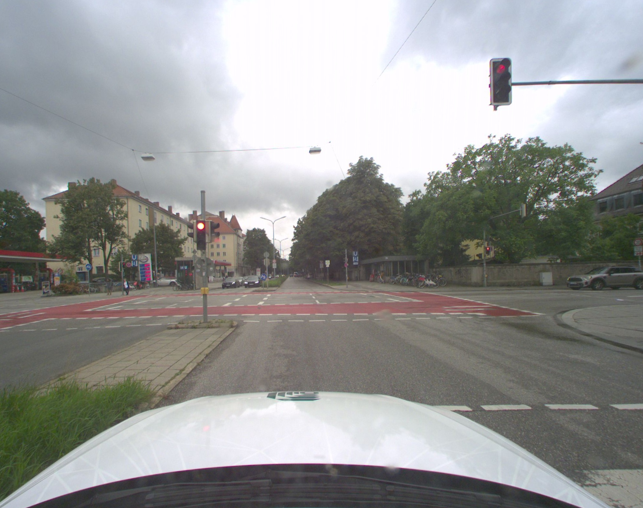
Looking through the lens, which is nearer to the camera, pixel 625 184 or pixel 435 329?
pixel 435 329

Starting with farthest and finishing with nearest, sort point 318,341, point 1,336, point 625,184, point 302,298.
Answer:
point 625,184
point 302,298
point 1,336
point 318,341

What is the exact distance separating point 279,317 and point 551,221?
26064 mm

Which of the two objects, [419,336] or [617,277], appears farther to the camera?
[617,277]

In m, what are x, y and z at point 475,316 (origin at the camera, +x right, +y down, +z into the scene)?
(4.99, 2.05, 10.91)

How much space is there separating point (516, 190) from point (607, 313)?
1739 centimetres

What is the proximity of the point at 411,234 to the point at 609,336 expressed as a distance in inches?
1313

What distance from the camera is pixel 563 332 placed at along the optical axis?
808 cm

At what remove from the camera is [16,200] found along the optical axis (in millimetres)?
54464

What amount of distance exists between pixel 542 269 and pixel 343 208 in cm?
3051

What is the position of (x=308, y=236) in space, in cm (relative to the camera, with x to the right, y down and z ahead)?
(-223, -244, 4739)

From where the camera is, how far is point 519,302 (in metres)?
15.5

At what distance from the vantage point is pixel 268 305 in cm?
1521

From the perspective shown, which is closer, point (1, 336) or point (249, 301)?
point (1, 336)

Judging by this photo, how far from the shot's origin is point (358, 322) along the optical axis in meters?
9.80

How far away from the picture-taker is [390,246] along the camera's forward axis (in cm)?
4858

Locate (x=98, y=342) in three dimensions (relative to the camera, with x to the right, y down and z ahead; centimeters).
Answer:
(-556, 215, 719)

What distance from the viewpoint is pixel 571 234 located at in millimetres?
27874

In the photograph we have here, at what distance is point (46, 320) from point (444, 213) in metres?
26.1

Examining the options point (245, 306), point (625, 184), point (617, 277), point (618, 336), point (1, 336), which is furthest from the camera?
point (625, 184)

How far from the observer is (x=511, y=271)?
28143 millimetres

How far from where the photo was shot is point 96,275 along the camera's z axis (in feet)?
164

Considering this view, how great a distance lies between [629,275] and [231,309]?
2553 centimetres
